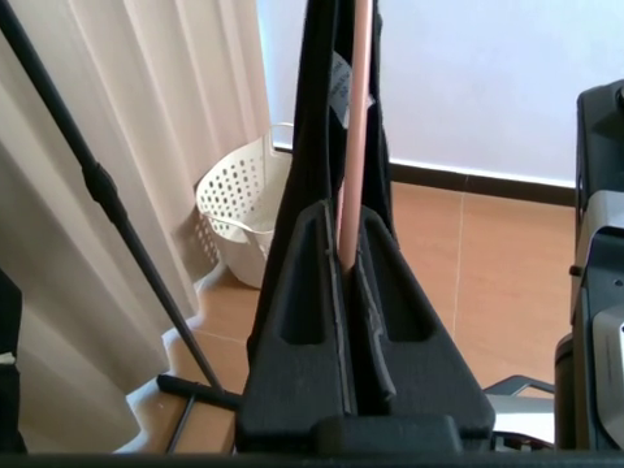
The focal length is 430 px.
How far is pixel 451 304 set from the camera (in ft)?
4.451

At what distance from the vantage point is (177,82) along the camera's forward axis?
3.316 ft

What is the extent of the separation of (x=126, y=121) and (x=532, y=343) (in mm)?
1236

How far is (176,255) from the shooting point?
1.181 m

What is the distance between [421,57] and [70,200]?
108.6cm

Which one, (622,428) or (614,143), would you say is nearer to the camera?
(622,428)

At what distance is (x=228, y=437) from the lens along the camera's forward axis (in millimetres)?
1128

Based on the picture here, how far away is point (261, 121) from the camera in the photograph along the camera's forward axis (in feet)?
4.808

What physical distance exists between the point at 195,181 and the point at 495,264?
3.359 feet

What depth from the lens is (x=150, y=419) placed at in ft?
3.854

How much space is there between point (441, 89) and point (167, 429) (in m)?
1.328

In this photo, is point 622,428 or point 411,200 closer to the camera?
point 622,428

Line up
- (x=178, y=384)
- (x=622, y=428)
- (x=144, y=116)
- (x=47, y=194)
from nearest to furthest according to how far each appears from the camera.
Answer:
1. (x=622, y=428)
2. (x=47, y=194)
3. (x=144, y=116)
4. (x=178, y=384)

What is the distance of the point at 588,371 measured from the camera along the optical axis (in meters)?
0.336

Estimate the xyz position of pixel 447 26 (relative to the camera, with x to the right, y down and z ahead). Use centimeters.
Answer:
(39.7, -60.7, 123.3)

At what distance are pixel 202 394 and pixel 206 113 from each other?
0.795 meters

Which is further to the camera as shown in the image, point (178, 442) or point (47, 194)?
point (178, 442)

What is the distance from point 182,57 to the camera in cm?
99.5

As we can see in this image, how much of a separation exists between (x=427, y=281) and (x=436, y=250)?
0.481 feet

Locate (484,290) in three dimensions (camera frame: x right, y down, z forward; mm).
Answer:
(562, 184, 1380)

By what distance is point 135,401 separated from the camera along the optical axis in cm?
119.8

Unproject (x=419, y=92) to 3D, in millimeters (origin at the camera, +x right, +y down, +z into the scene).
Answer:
(361, -476, 1422)

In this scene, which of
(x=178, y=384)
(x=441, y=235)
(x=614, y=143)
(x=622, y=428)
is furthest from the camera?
(x=441, y=235)
